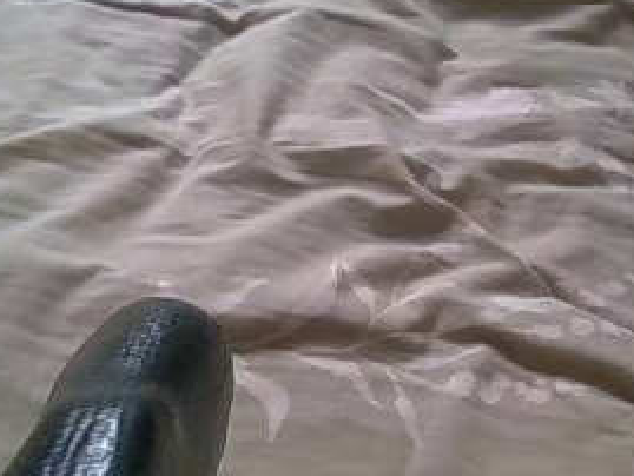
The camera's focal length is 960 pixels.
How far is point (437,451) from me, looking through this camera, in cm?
About 37.8 cm.
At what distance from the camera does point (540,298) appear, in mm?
The depth is 443 mm.
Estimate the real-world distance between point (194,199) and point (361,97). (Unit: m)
About 0.127 m, straight-line.
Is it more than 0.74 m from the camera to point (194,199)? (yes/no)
no
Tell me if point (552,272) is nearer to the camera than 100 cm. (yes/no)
yes
